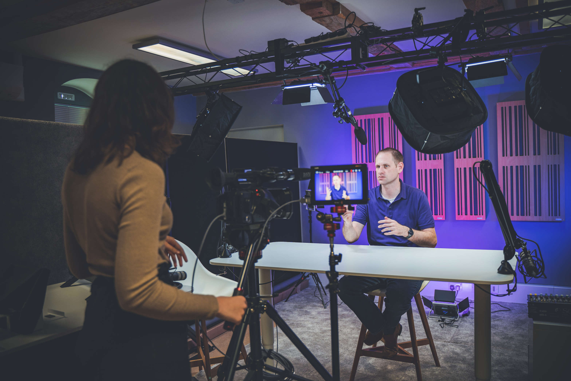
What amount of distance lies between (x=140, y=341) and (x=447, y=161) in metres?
3.97

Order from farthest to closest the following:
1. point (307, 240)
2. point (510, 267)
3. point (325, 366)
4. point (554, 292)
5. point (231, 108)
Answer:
point (307, 240) > point (554, 292) > point (231, 108) > point (325, 366) > point (510, 267)

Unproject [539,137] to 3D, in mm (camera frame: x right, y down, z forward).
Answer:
(2536, -534, 3758)

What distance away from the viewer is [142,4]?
7.86ft

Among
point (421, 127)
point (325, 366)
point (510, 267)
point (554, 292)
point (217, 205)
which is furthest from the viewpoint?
point (554, 292)

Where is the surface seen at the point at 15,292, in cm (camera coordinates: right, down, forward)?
(-98, 37, 136)

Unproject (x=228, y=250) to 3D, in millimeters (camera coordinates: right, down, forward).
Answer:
(-381, 402, 2502)

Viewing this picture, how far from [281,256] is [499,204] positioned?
4.17ft

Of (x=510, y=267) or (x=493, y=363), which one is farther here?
(x=493, y=363)

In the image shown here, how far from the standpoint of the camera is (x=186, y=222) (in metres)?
3.19

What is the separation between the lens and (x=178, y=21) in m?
3.14

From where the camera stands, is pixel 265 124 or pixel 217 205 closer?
pixel 217 205

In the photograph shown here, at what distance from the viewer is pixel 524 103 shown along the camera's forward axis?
12.7 feet

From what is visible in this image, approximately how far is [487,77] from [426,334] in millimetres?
1941

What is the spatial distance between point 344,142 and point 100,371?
13.4 feet

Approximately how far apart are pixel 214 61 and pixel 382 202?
1925 millimetres

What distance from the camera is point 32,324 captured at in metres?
1.35

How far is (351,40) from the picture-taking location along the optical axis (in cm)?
244

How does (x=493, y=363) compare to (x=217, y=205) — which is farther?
(x=493, y=363)

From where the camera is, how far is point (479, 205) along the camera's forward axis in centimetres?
404

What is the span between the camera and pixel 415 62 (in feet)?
13.4

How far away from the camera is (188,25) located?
126 inches

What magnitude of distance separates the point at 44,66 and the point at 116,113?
3.94m
